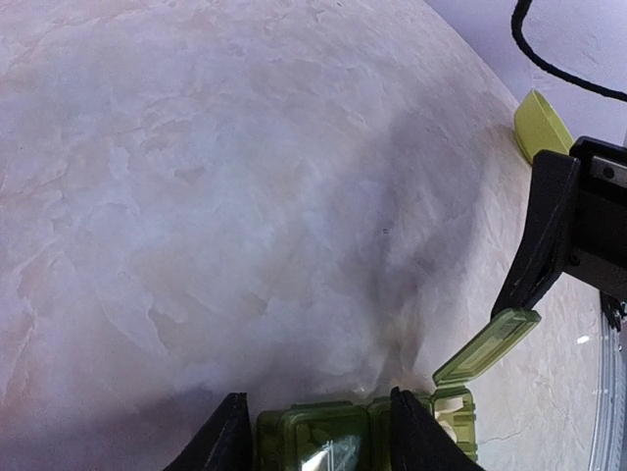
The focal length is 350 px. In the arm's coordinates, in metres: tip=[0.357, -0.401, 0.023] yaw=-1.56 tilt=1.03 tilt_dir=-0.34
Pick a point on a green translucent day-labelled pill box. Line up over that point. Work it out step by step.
Green translucent day-labelled pill box: at (329, 436)
Where the gripper would land: (318, 407)
Error right in the picture ≈ -0.001 m
Error up in the picture ≈ -0.009 m
Picture right, in the arm's axes = (cos(yaw), sin(yaw)) = (cos(-1.56), sin(-1.56)) = (0.011, -1.000)
Picture up, in the arm's axes = (-sin(yaw), cos(yaw)) = (1.000, 0.011)
Move = error right × picture right + error up × picture up = -0.001 × (0.011, -1.000) + (-0.009) × (1.000, 0.011) = (-0.009, 0.001) m
Goal = tip + move = (0.357, -0.401) + (-0.009, 0.001) = (0.348, -0.400) m
Length of the move = √((-0.009)² + 0.001²) = 0.009 m
Lined up already (within 0.02 m)? 0.009 < 0.02, so yes
